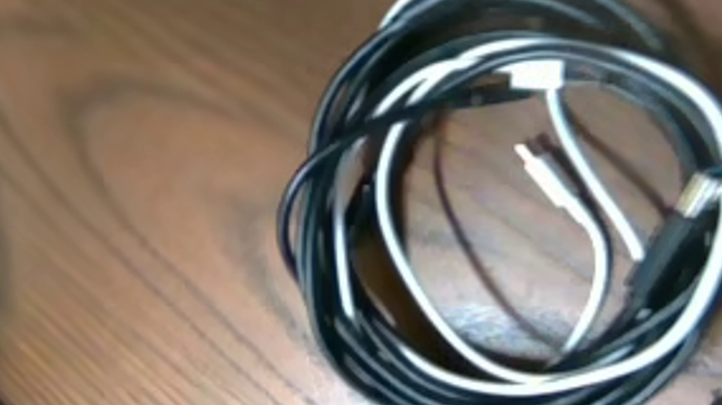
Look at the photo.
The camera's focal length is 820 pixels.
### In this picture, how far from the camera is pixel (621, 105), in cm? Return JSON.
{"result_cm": 26.4}

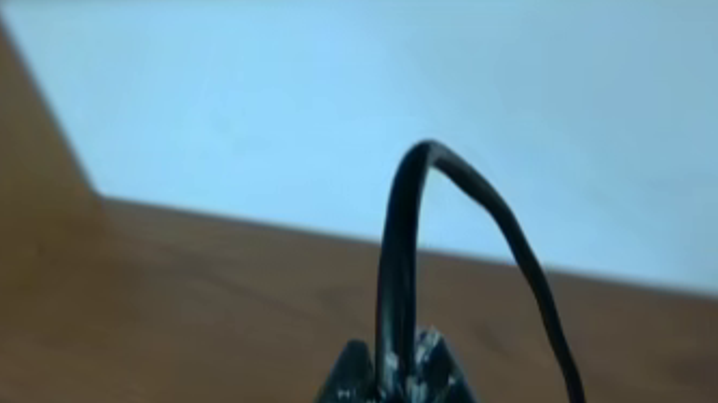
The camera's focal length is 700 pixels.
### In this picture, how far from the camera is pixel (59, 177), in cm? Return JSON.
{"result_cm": 111.3}

